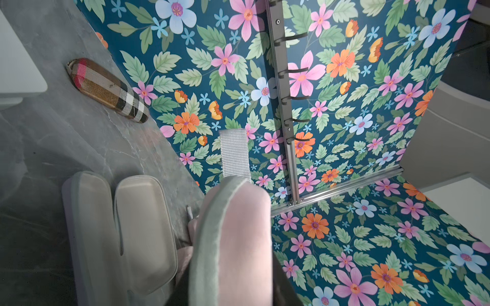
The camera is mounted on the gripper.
If I add a logo on one half, which half keeps it off the plaid roll, right or left? right
Which direction, right or left, in the camera's frame, would you tell someone to slide the gripper so it sits level with the plaid roll side to side? left
